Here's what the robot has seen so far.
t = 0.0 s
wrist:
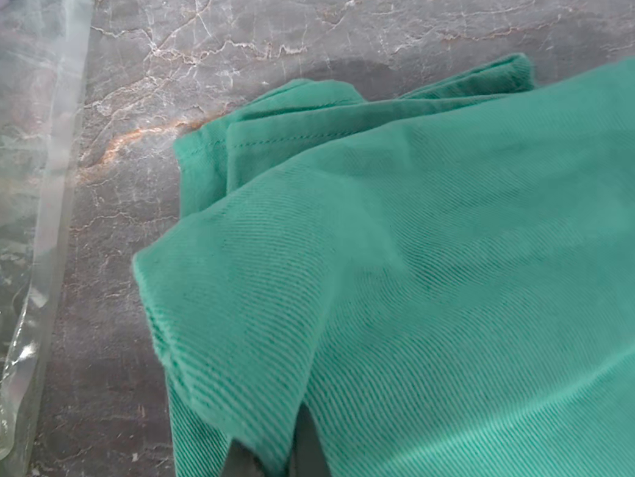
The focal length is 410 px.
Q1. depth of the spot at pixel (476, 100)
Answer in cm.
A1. 21.5 centimetres.

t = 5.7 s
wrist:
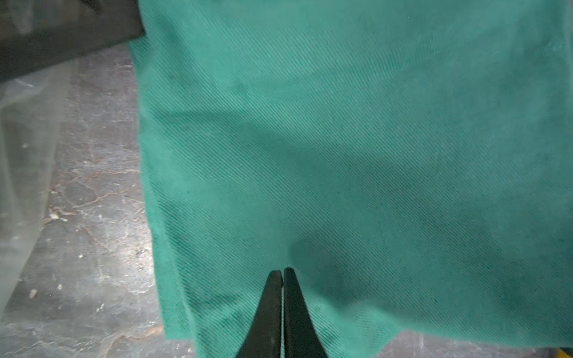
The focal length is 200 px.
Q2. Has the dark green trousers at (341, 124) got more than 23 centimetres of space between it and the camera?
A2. No.

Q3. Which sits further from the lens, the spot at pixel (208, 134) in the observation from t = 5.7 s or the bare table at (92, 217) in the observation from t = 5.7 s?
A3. The bare table at (92, 217) in the observation from t = 5.7 s.

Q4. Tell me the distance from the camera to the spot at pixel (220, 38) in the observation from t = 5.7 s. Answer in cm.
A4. 9.4 centimetres.

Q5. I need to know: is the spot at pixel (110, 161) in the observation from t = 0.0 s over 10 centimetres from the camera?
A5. Yes.

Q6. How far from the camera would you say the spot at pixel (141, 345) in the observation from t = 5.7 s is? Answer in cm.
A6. 15.0 centimetres.

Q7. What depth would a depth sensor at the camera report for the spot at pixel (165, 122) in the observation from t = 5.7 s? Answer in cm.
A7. 10.2 centimetres.

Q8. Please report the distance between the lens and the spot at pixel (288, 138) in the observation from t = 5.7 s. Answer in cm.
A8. 10.8 centimetres.

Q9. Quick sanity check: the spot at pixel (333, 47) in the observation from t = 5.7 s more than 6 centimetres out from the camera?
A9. Yes.

